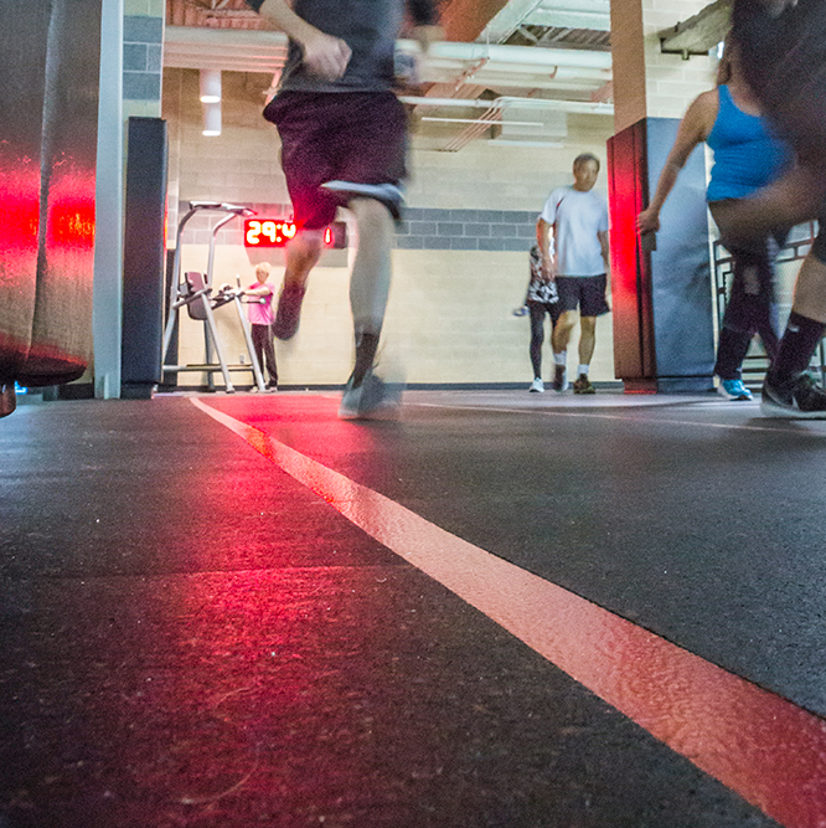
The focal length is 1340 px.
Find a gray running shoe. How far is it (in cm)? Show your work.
Pixel: (367, 399)
Edge pixels: (339, 406), (398, 390)
Size in pixels = sqrt((398 - 339)**2 + (406 - 390)**2) = 61 px
Actual size ~ 16.0 cm
Depth = focal length * actual size / size in pixels = 1340 * 16.0 / 61 = 351.5 cm
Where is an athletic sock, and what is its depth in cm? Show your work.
Pixel: (364, 355)
Edge pixels: (355, 385), (370, 334)
Size in pixels = sqrt((370 - 355)**2 + (385 - 334)**2) = 53 px
Actual size ~ 13.5 cm
Depth = focal length * actual size / size in pixels = 1340 * 13.5 / 53 = 341.3 cm
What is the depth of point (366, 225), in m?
3.412
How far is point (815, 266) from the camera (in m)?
3.333
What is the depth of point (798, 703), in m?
2.202
